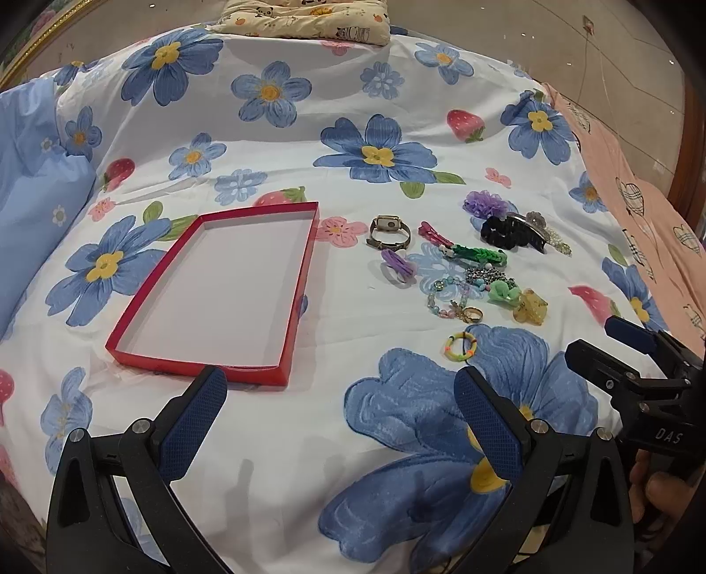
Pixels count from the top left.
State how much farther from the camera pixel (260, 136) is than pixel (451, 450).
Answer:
Pixel (260, 136) is farther from the camera than pixel (451, 450) by 38.2 cm.
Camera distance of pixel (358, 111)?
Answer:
In camera coordinates, pixel (358, 111) has a depth of 55.3 cm.
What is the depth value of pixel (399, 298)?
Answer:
The range from the camera to pixel (399, 298) is 28.5 cm.
